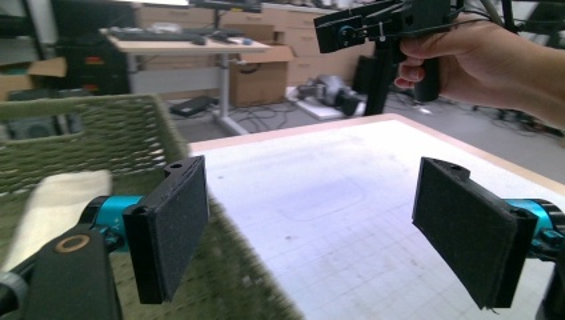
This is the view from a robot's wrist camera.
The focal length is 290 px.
Seen from the camera, the spot at pixel x=241, y=168 lies further off than the cloth @ x=59, y=200 by about 15cm.
Seen from the camera, the basket wall @ x=85, y=134 lies further off than the spot at pixel x=436, y=86 by about 7cm.
Seen from the camera, the spot at pixel x=96, y=162 lies further off than the spot at pixel x=528, y=59 by about 15cm.
Seen from the camera, the spot at pixel x=159, y=90 lies further off than the spot at pixel x=308, y=239 by about 151cm.
In this image, the depth of the spot at pixel x=179, y=23 is roughly 232cm.
